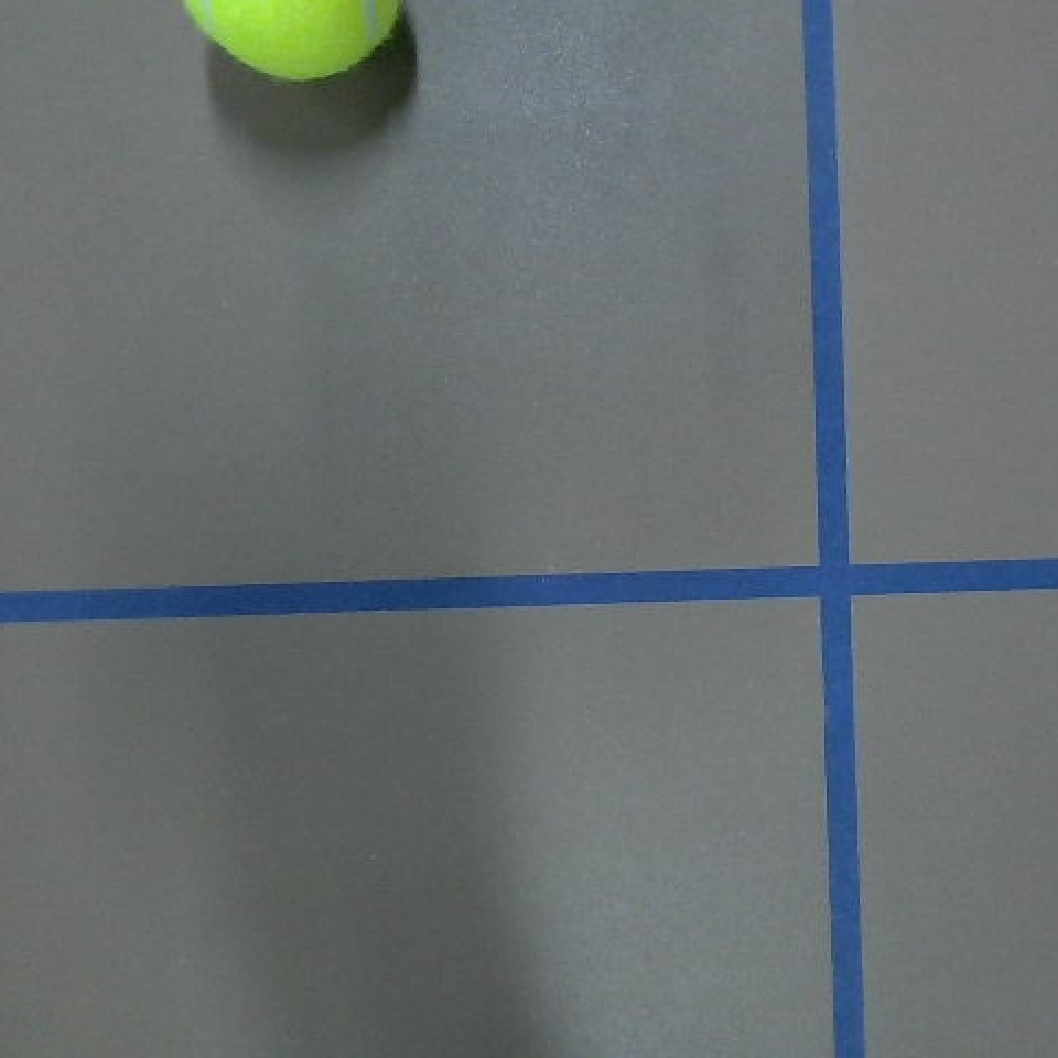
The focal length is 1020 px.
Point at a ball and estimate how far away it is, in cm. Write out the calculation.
Position in the image: (285, 38)
Edge pixels: (212, 40), (382, 40)
Span in pixels = 382 − 212 = 170 px
Actual span ≈ 5.0 cm
Distance from the camera = focal length × actual span ÷ span in pixels = 1020 × 5.0 ÷ 170 = 30.0 cm
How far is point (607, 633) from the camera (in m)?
0.338
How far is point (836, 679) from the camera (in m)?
0.339
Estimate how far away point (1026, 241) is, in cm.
34.2
